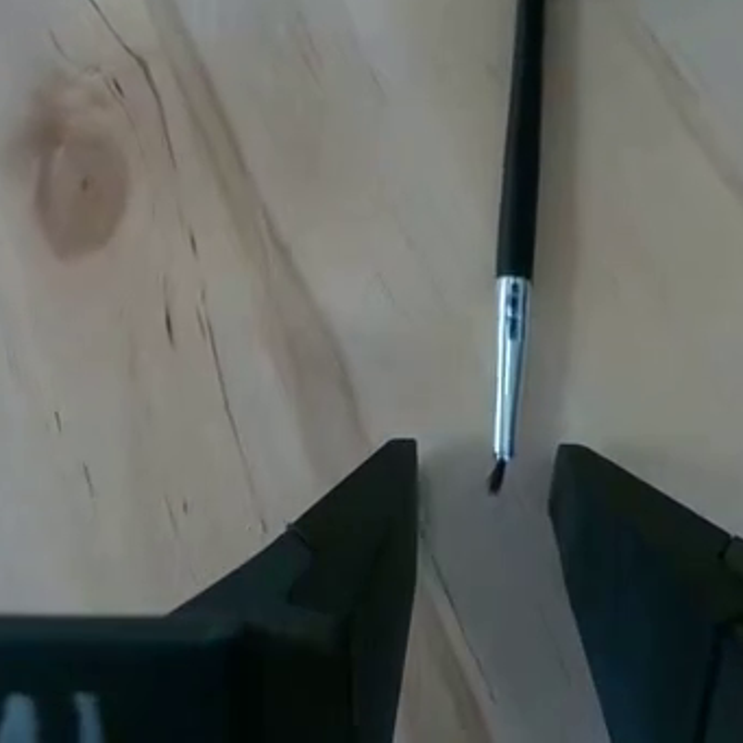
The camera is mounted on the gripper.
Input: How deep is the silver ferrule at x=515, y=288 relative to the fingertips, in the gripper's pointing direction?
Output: 1.9 cm
